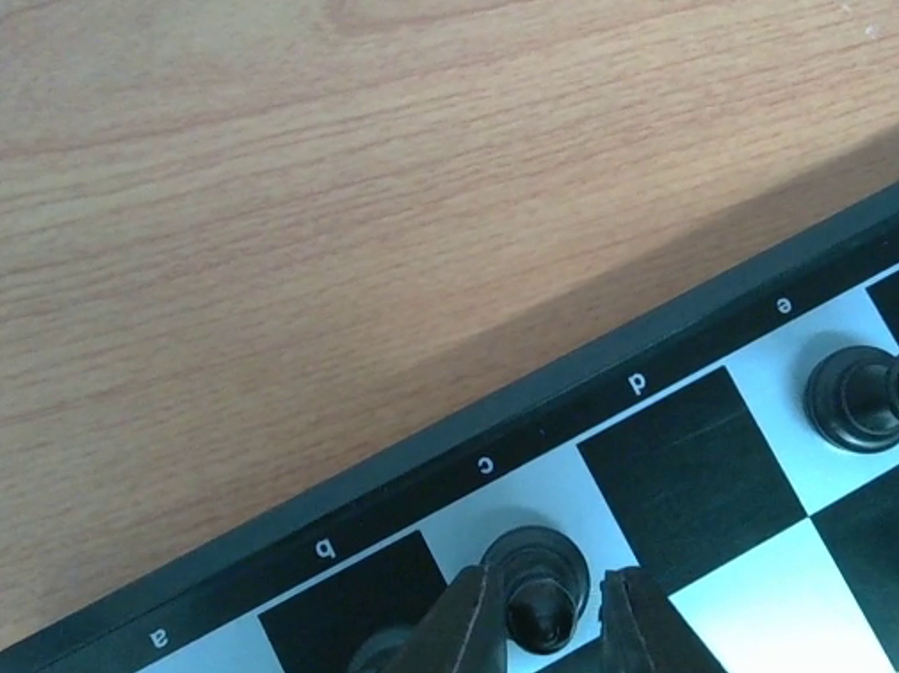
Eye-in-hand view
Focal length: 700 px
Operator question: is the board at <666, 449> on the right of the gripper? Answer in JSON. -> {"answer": true}
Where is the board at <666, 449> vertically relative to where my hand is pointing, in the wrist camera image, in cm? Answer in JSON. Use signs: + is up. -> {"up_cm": 0.3}
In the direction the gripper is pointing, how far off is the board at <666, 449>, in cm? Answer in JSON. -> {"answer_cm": 3.7}
